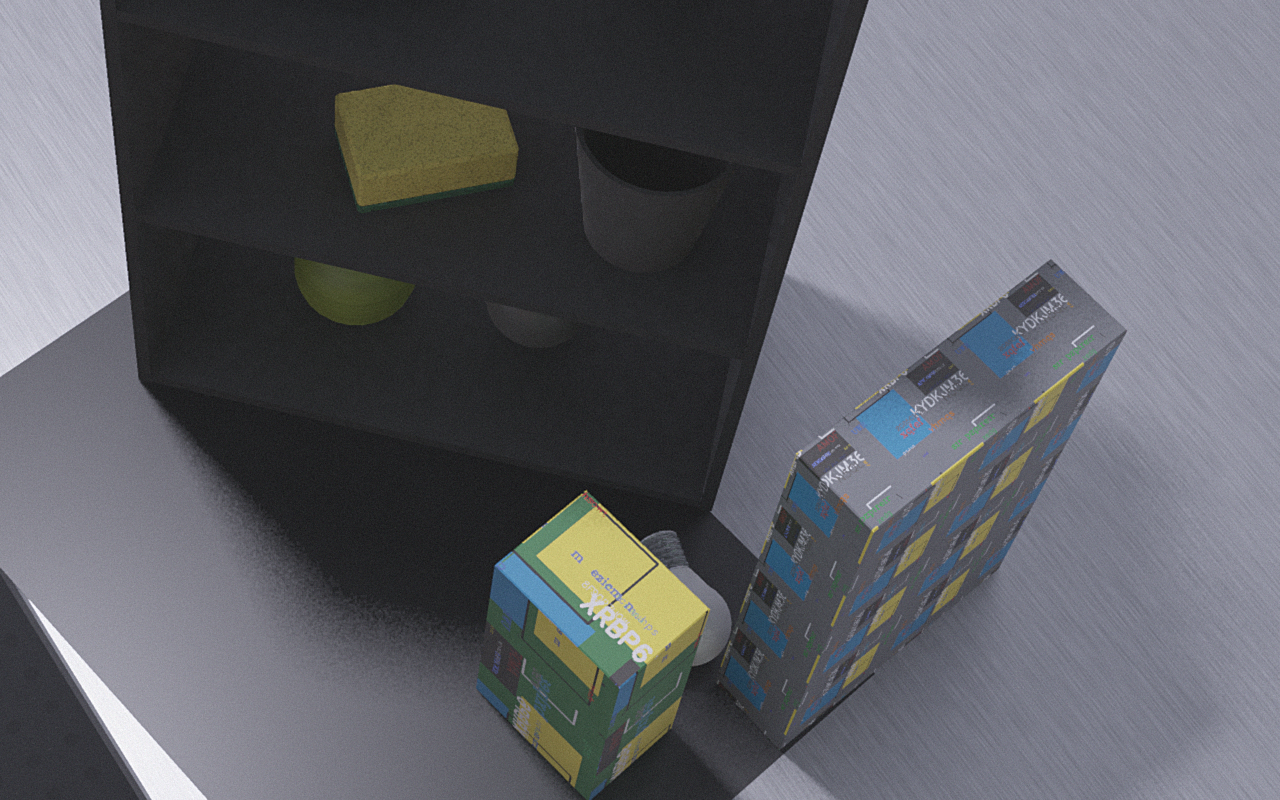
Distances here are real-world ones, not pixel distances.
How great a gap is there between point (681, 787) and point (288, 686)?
0.761 feet

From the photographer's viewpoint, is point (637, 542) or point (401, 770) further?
point (401, 770)

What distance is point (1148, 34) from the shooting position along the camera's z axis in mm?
1791

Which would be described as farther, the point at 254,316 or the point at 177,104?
the point at 254,316

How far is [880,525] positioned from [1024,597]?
336 mm

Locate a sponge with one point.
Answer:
(420,146)

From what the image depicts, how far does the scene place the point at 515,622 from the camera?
1379 millimetres

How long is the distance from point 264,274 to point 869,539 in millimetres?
508

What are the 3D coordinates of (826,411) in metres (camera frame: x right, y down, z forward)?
(0.116, 0.007, 1.611)

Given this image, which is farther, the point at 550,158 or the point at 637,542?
the point at 550,158

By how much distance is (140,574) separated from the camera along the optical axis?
1.502 metres

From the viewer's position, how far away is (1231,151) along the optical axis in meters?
1.749

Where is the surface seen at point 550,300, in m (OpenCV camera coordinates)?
(-0.049, -0.054, 1.409)

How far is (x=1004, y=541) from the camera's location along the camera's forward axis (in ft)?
4.973

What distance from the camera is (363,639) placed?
1498mm

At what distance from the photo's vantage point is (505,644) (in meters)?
1.411

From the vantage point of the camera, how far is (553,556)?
4.451 feet

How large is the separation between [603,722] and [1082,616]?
0.346m
